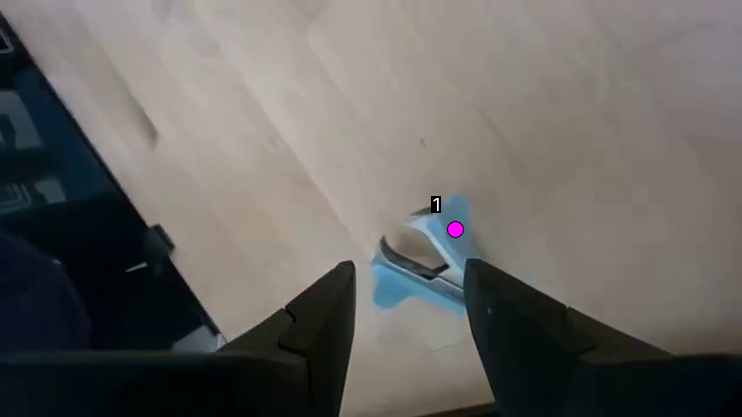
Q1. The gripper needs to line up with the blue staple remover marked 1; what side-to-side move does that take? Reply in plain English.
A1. The sideways correction needed to align the end effector with the blue staple remover marked 1 is 2.4 cm right.

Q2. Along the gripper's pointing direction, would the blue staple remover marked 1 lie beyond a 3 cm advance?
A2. Yes

